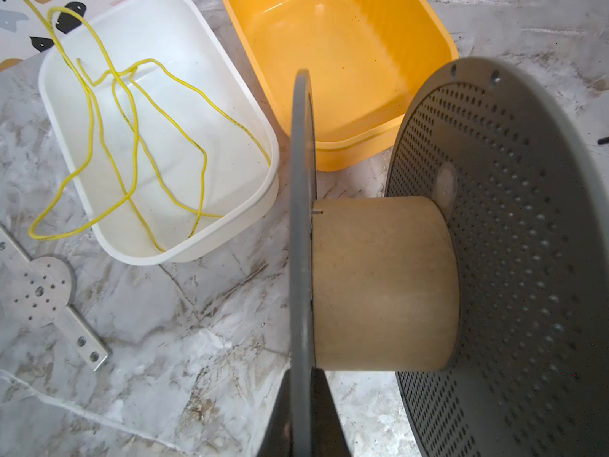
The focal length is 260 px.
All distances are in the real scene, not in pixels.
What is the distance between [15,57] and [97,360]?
1.304ft

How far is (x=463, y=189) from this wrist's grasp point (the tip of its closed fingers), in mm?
89

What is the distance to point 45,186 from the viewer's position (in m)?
0.298

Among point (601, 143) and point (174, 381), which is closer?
point (174, 381)

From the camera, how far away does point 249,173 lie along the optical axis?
27.7cm

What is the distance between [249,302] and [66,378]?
188 millimetres

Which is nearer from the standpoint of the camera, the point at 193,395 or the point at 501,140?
the point at 501,140

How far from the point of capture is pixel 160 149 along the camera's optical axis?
294mm

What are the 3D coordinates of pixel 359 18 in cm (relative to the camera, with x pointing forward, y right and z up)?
(31.5, 6.5, 23.3)

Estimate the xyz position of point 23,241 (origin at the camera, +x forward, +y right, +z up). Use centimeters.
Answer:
(28.4, -30.7, -1.3)

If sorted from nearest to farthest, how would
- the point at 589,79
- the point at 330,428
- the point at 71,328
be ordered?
the point at 330,428 < the point at 71,328 < the point at 589,79

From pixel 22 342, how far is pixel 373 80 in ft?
1.460

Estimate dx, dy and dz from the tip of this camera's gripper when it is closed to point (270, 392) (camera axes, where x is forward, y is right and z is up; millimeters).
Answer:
(134, -31, -84)

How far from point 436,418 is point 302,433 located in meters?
0.087

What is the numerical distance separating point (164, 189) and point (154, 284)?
9.4 centimetres

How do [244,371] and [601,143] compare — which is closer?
[244,371]

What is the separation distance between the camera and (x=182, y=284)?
0.257 m

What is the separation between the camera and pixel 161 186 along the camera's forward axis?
28.0 centimetres

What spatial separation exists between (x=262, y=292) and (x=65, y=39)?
30.0 cm

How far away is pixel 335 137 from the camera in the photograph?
278 millimetres

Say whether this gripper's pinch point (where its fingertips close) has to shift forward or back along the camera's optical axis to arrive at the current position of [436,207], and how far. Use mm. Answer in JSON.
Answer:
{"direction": "forward", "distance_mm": 18}

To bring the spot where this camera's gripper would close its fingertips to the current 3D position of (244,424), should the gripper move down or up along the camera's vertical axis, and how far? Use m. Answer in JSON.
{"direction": "down", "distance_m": 0.108}

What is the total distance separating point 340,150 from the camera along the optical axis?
0.220 meters

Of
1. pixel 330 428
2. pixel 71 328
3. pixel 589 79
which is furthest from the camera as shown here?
pixel 589 79

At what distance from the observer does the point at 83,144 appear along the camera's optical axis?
24.7 cm

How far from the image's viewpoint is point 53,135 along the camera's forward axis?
31.5 centimetres

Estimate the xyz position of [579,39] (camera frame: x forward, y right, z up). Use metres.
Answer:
(0.287, 0.303, 0.194)
